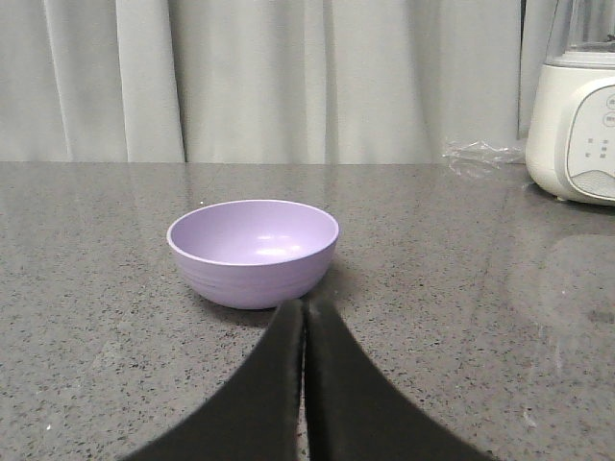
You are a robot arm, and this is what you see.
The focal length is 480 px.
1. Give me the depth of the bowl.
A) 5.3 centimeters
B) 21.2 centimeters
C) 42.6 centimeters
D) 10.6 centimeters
C
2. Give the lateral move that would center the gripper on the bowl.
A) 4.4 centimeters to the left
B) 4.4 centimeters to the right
A
